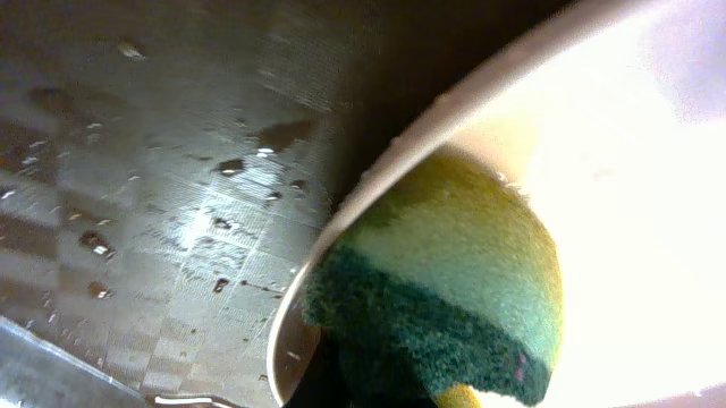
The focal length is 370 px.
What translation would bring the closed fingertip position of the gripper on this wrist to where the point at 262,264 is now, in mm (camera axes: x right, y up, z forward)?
(-26, 18, 2)

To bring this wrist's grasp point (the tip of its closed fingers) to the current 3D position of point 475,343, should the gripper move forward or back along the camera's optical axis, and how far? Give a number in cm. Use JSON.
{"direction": "back", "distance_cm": 1.9}

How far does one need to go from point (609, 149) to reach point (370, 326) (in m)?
0.062

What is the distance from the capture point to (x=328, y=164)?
0.076m

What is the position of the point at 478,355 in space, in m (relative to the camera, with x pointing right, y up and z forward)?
(0.024, -0.031, 0.076)

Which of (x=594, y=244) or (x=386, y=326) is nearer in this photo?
(x=386, y=326)

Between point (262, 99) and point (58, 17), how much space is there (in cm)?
3.3

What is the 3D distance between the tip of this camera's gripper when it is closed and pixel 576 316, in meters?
0.071

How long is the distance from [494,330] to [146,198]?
0.267ft

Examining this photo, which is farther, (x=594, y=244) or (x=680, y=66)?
(x=594, y=244)

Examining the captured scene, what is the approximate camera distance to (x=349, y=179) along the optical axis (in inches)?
3.10

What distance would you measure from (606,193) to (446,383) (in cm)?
5.6

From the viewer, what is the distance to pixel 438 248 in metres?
0.077

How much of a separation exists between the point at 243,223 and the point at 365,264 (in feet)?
0.104

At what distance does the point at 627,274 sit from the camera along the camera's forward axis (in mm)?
102

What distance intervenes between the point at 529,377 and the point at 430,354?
25 mm

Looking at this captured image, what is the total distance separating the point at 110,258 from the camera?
96 mm

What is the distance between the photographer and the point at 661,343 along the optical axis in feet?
0.409

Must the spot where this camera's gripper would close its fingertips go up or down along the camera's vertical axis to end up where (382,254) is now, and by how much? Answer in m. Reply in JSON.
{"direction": "up", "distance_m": 0.023}

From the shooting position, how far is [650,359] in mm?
132

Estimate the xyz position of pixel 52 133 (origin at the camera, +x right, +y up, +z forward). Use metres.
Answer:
(-0.061, 0.014, 0.071)

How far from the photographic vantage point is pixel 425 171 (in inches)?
3.14

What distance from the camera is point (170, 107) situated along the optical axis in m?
0.067

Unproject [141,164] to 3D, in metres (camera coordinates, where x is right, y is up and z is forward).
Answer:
(-0.046, 0.008, 0.076)
